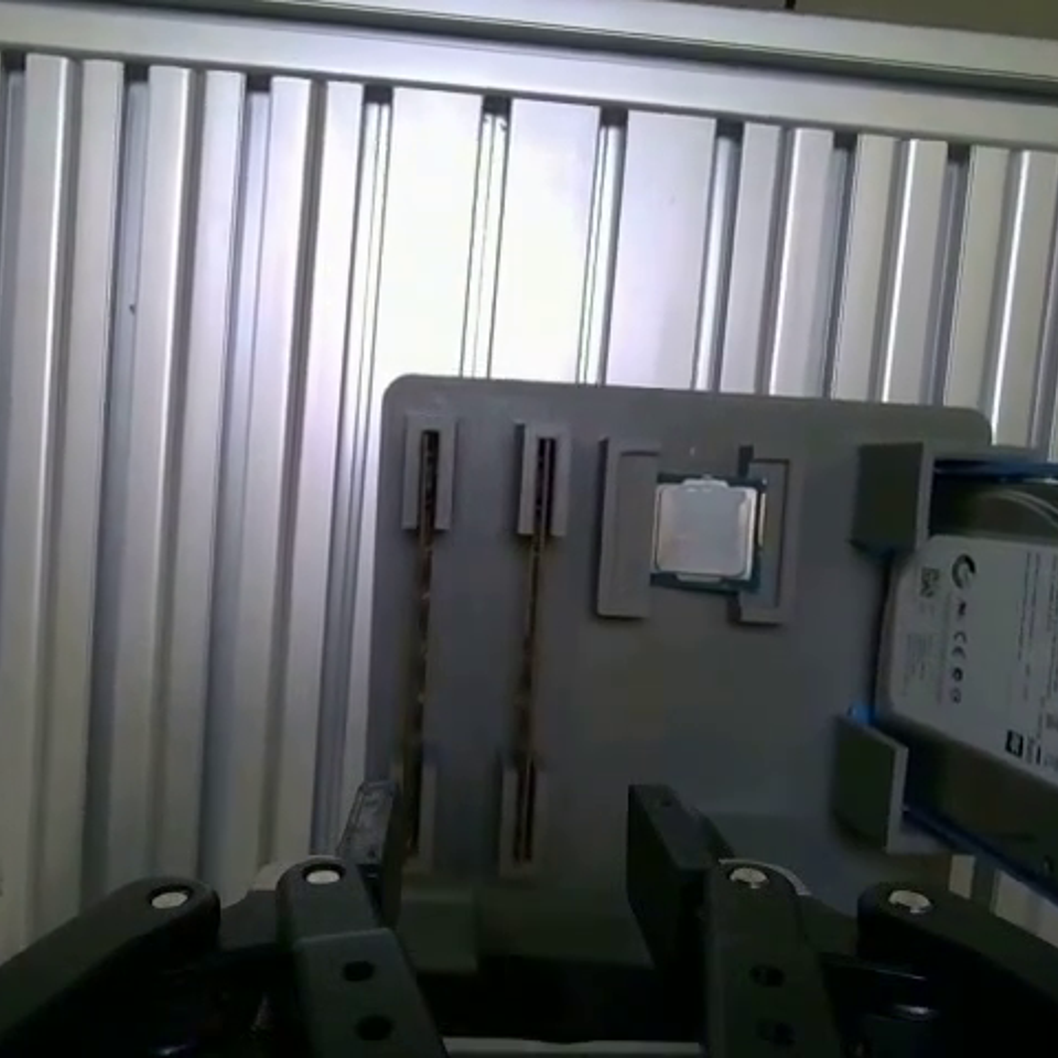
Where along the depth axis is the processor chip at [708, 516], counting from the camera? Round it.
Approximately 11 in
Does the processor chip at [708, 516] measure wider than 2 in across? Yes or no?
No
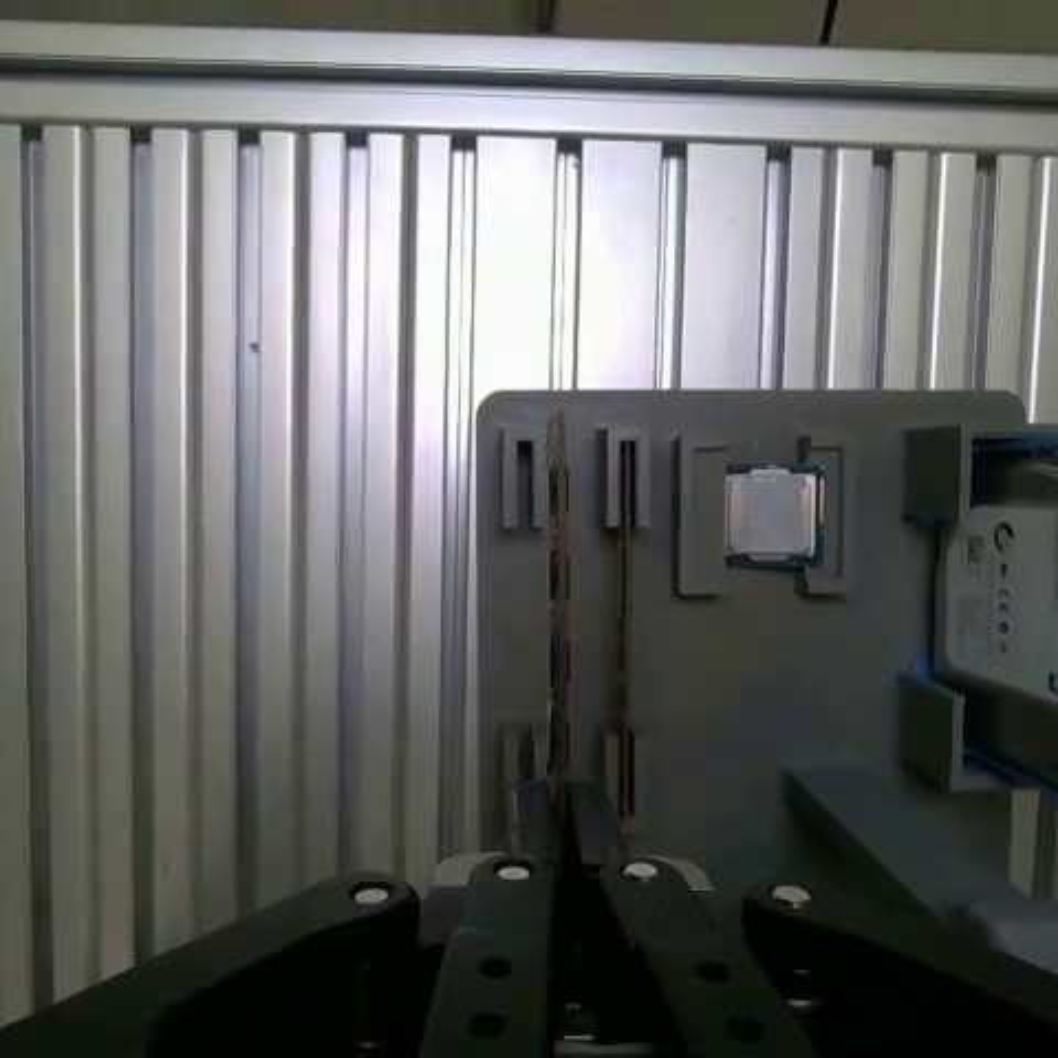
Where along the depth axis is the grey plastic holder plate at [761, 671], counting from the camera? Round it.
Approximately 13 in
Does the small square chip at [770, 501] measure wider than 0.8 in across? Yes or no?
Yes
